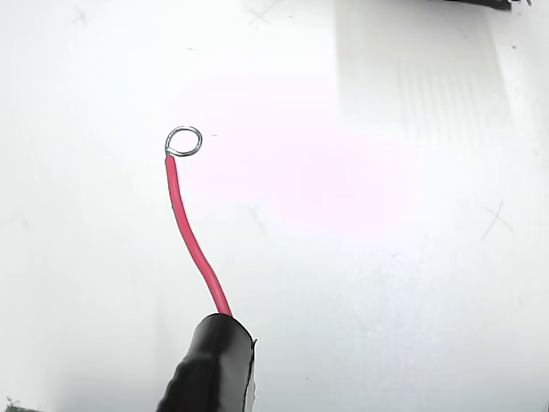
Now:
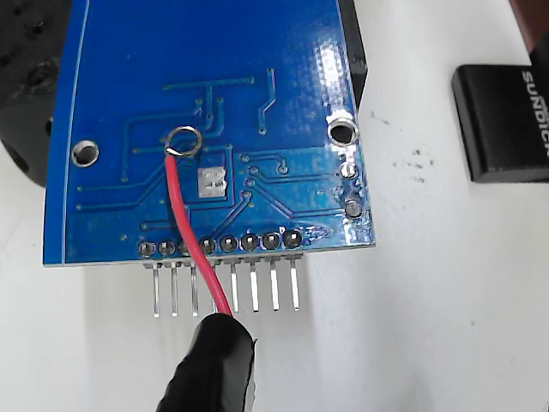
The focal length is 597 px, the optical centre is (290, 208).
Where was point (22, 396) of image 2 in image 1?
[278, 108]
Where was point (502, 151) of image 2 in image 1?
out of view
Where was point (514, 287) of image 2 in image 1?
out of view
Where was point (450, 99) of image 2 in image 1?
out of view
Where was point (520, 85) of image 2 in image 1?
out of view
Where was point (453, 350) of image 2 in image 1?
out of view
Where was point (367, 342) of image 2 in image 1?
[534, 106]
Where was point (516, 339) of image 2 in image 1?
out of view
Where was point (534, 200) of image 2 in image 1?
out of view
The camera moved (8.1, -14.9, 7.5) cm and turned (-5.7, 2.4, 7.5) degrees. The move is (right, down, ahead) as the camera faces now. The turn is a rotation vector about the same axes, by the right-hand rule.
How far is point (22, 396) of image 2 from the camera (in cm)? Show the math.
Same point in image 1: (278, 108)
Lens distortion: too large to triangulate
Depth ≈ 20.0 cm
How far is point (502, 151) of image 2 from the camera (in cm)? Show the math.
Same point in image 1: out of view, so can't triangulate
Depth ≈ 22.7 cm
